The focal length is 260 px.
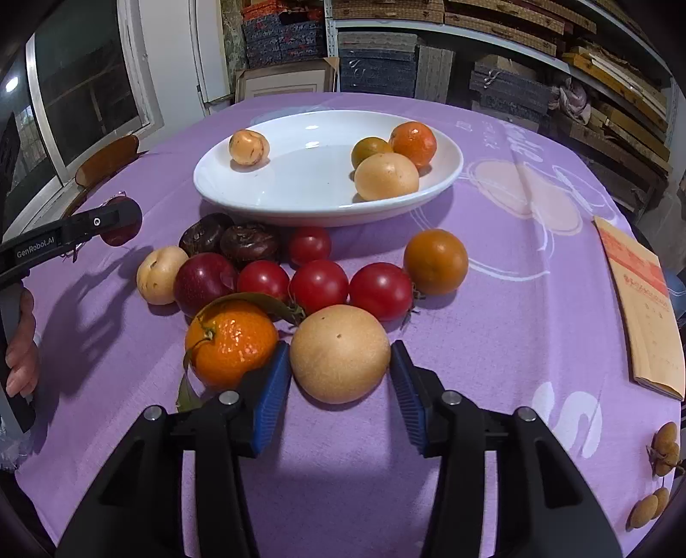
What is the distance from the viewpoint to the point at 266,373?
3.58 inches

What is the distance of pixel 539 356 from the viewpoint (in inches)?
4.75

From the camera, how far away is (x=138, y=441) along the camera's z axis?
48 mm

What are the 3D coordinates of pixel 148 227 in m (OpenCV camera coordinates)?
(-0.204, -0.059, 0.225)

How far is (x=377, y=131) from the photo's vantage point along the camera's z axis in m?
0.293

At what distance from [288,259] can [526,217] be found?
0.225 meters

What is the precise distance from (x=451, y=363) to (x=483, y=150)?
1.095 feet

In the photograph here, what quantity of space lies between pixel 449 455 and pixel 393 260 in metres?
0.137

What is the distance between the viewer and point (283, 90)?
1.136 metres

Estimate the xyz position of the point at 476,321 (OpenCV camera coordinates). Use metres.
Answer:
(0.083, 0.023, 0.142)

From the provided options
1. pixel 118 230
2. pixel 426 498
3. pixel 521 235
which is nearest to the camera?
pixel 426 498

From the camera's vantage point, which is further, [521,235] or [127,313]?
[521,235]

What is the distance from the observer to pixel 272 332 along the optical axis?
113 mm

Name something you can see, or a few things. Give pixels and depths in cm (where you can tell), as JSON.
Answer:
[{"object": "round tan fruit", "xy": [340, 352], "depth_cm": 10.3}, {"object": "booklet", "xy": [647, 309]}, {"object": "orange", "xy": [231, 341], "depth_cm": 10.0}]

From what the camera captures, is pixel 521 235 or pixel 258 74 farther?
pixel 258 74

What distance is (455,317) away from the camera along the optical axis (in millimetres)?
145

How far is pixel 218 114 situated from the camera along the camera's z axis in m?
0.546
